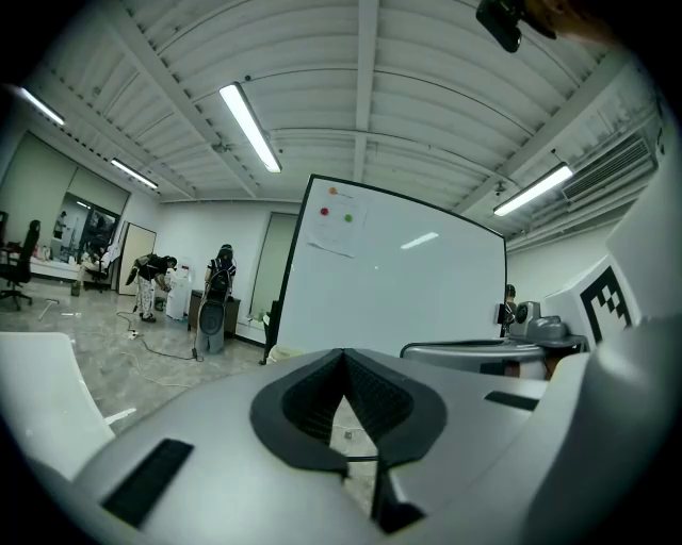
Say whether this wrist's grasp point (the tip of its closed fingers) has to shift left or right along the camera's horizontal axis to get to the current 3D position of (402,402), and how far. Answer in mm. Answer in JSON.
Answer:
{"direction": "right", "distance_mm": 17}

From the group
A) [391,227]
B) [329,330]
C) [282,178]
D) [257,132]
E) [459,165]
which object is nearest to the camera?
[329,330]

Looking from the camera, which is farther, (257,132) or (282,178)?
(282,178)

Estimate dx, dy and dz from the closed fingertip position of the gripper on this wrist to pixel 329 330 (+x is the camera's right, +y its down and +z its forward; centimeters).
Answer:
(-5.3, 16.8, 47.7)

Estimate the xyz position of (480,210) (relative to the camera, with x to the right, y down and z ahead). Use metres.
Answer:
(2.235, -1.005, 2.032)

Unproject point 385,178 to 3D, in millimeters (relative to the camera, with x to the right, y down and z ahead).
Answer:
(619, -1339, 2057)

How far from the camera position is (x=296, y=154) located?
6.018 feet

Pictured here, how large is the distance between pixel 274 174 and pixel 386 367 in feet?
9.79

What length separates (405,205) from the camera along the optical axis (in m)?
0.68

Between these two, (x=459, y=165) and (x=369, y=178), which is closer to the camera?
(x=459, y=165)

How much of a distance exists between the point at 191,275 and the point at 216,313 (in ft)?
6.16

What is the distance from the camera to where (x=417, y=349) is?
0.11 metres

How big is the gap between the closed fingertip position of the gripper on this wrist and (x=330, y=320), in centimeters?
50.2

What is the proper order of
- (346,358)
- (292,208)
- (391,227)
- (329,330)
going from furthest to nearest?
(292,208), (391,227), (329,330), (346,358)

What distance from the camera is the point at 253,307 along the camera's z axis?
2.77 meters

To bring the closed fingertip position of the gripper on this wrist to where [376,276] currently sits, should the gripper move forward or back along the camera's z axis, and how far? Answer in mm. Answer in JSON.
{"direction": "forward", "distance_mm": 517}

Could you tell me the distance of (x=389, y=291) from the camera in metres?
0.62

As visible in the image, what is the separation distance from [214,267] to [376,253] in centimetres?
221.5

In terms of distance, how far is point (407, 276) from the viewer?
639mm

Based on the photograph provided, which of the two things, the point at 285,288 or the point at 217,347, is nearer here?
the point at 285,288

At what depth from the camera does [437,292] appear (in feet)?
2.11

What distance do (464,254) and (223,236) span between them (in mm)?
3818

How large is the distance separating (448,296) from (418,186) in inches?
81.29

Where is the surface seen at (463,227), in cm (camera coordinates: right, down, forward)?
(62.4, -23.2, 69.8)

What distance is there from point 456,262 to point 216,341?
285.7 centimetres

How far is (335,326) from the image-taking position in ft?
1.94

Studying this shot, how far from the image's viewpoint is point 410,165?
1704 mm
